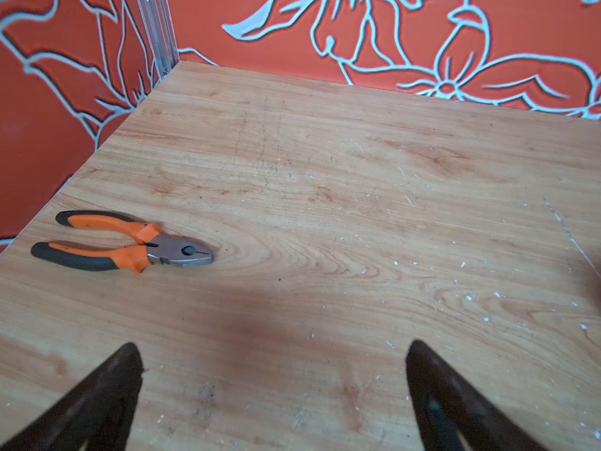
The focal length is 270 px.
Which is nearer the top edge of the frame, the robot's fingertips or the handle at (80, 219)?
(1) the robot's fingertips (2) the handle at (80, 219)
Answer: 2
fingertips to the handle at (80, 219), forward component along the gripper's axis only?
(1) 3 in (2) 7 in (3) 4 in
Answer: 2
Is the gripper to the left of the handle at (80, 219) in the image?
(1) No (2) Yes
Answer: 1
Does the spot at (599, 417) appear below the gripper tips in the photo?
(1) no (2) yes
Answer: 2
